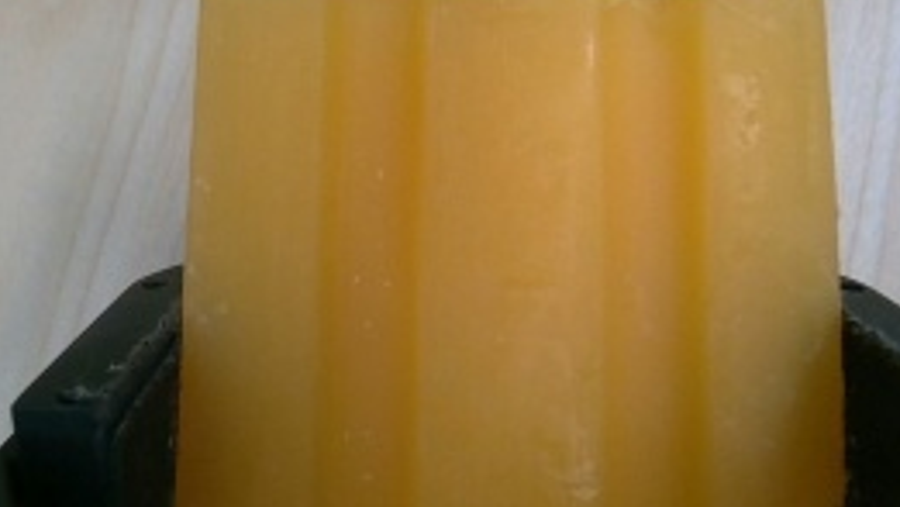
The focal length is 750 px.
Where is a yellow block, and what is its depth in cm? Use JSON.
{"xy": [512, 477], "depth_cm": 7.1}
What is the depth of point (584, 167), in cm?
7.3
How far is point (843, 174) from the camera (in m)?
0.14
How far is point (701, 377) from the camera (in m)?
0.07
